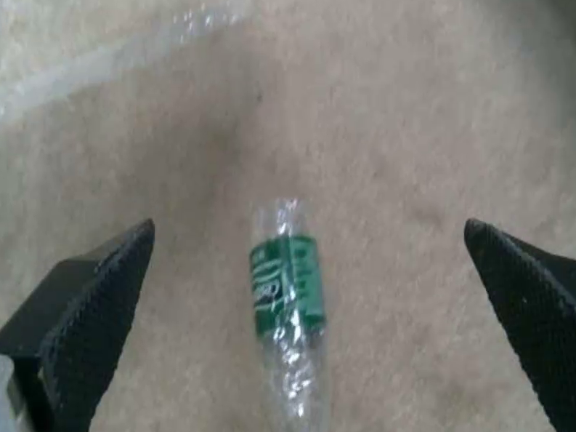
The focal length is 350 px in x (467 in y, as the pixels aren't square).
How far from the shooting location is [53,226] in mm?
404

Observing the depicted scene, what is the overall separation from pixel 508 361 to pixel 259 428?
0.740ft

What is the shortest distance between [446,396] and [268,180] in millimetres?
237

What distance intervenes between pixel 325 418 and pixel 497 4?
0.448 metres

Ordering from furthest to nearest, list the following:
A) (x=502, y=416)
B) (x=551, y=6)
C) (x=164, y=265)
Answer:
(x=551, y=6) → (x=164, y=265) → (x=502, y=416)

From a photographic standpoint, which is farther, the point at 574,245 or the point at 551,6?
the point at 551,6

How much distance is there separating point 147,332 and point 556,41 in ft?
1.773

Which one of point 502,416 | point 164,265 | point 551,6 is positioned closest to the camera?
point 502,416

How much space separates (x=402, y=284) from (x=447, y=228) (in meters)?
0.066

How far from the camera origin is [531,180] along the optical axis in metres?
0.382

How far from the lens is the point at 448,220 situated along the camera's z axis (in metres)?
0.367

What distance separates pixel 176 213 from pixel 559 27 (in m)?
0.494

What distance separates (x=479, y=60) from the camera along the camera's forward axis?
443 millimetres

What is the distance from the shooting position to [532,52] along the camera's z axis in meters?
0.439

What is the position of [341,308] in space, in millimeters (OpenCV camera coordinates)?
(53, 68, 347)

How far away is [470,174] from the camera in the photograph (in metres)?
0.390

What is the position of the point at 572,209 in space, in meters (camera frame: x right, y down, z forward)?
(0.290, -0.005, 0.365)

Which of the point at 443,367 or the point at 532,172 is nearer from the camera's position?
the point at 443,367

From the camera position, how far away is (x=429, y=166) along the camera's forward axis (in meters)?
0.393

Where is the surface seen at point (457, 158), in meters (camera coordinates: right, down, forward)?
(0.189, -0.048, 0.398)

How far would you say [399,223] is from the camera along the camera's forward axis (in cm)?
36.8

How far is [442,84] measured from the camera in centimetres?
43.3
